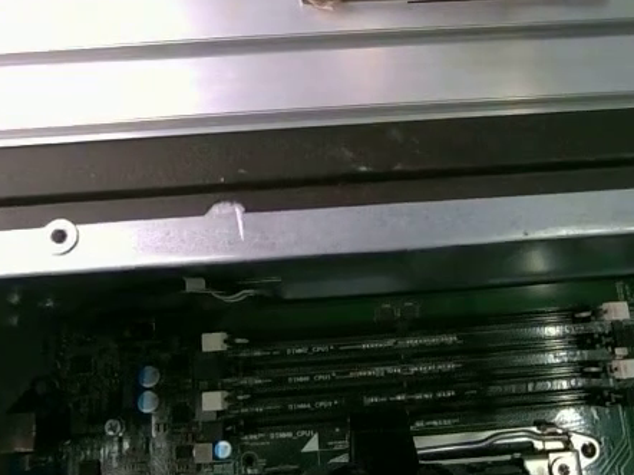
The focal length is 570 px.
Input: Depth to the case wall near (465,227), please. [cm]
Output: Roughly 7.8 cm
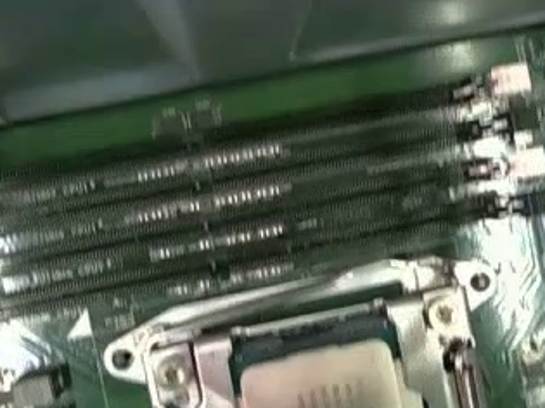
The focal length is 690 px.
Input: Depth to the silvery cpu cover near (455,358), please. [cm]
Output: Roughly 17.4 cm
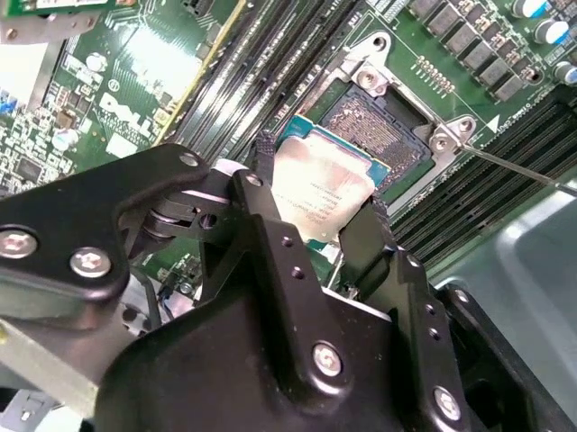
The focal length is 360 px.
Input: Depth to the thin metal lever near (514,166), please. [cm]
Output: Roughly 13.5 cm
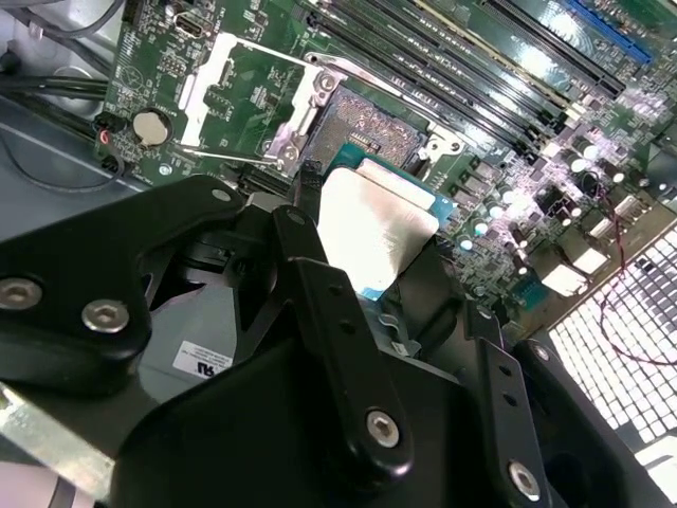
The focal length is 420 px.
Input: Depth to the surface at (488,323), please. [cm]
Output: Roughly 11.5 cm
